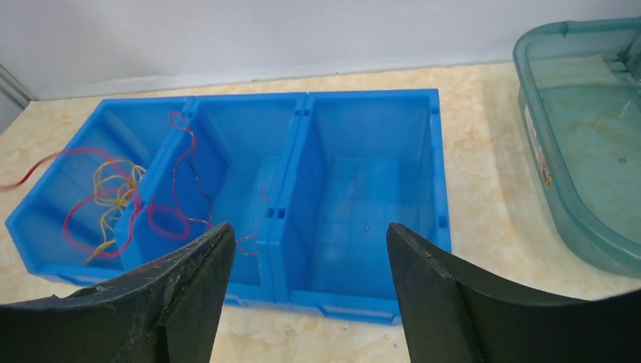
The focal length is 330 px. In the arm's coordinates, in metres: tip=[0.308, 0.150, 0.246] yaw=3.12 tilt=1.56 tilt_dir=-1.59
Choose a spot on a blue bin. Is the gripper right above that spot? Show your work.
Blue bin: pixel (366, 177)
Spot straight below the gripper: (355, 351)
Gap right in the picture ≈ 0.030 m
Gap up in the picture ≈ 0.212 m
Picture right, in the arm's axes = (cos(yaw), sin(yaw)) = (cos(3.12), sin(3.12)) = (-1.000, 0.022)
Picture up, in the arm's axes = (-sin(yaw), cos(yaw)) = (-0.022, -1.000)
Move = gap right · picture right + gap up · picture up = 0.030 · (-1.000, 0.022) + 0.212 · (-0.022, -1.000) = (-0.035, -0.211) m
Target = tip + move = (0.308, 0.150) + (-0.035, -0.211) = (0.273, -0.061) m
Length of the move = √((-0.035)² + (-0.211)²) = 0.214 m
Lined up (within 0.02 m)? 0.214 ≥ 0.02, so no
